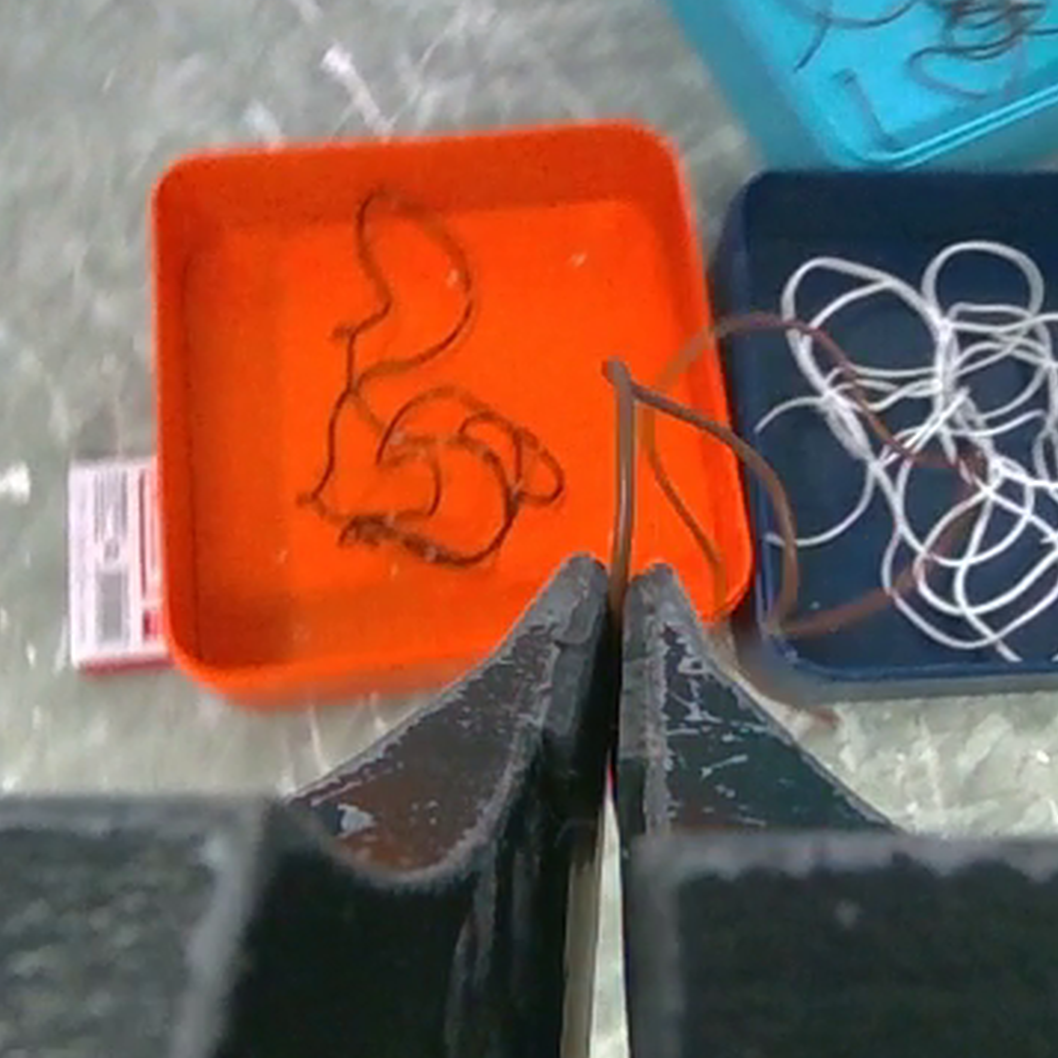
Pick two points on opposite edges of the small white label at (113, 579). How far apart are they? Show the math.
Actual span ≈ 7.1 cm
Opposite edges: (106, 462), (119, 669)
Apparent span = √((119 - 106)² + (669 - 462)²) = 207 px
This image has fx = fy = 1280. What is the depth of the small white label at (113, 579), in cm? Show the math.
Distance = focal length × actual span / apparent span = 1280 × 7.1 / 207 = 43.9 cm
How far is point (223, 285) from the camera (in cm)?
47.9
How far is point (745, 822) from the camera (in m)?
0.075
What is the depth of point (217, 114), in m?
0.508
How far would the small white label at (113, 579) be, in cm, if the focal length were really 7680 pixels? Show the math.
Distance = focal length × actual span / apparent span = 7680 × 7.1 / 207 = 263.4 cm
